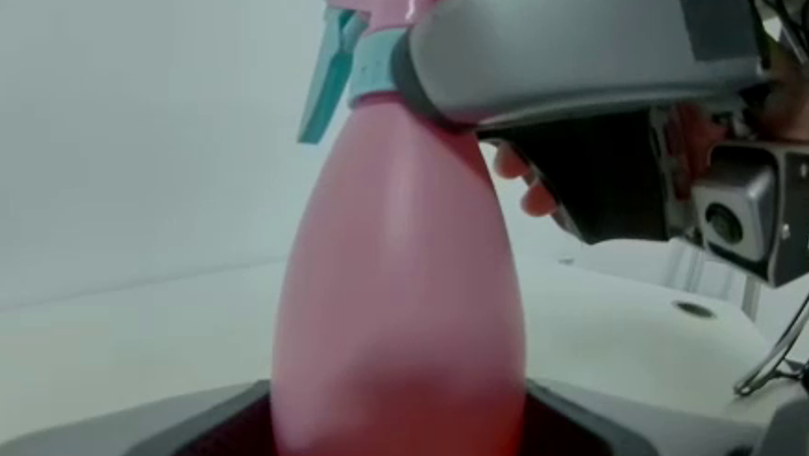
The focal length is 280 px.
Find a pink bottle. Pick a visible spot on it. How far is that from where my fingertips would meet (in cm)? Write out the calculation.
Where the fingertips would meet: pixel (423, 375), depth ≈ 11.0 cm
Pink bottle: pixel (398, 343), depth ≈ 6.7 cm
Forward = object depth - fingertip depth = 6.7 - 11.0 = -4.3 cm
Right of the fingertips ≈ -0.9 cm
Down from the fingertips ≈ -2.9 cm
Distance = √(forward² + right² + down²) = √((-4.3)² + (-0.9)² + (-2.9)²) = 5.3 cm
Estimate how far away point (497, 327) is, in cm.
7.5
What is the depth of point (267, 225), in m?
0.382
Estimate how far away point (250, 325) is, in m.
0.227
